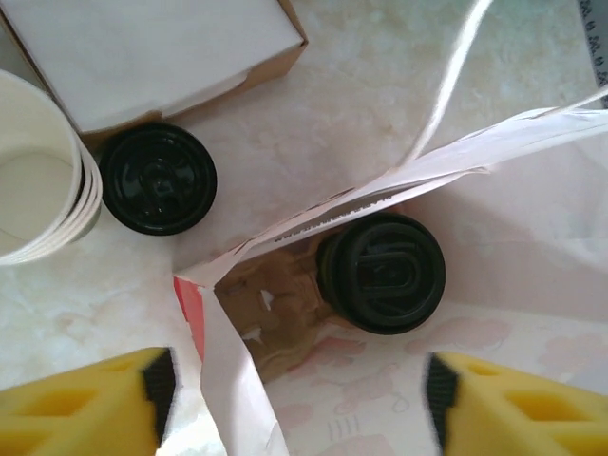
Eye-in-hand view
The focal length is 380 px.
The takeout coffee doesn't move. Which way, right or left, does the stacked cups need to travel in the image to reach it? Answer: Right
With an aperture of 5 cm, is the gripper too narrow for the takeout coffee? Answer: Yes
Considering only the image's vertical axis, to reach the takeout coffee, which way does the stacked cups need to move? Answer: Down
